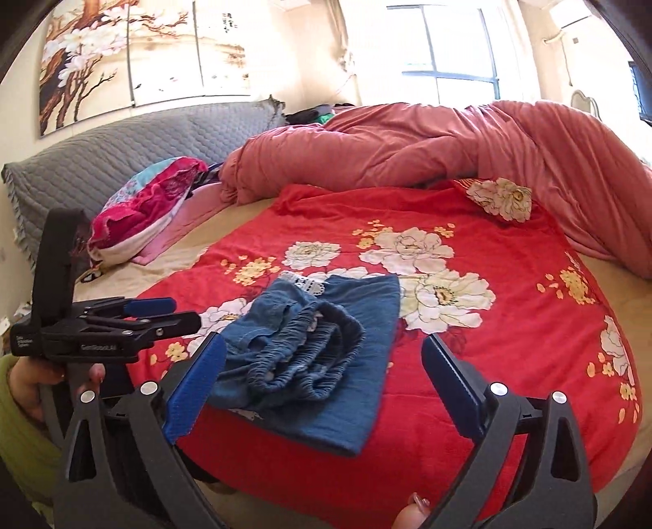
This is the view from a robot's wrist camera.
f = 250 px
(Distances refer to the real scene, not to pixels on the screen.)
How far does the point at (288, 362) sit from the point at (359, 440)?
8.6 cm
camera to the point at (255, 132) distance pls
160.7 cm
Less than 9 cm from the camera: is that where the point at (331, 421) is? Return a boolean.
false
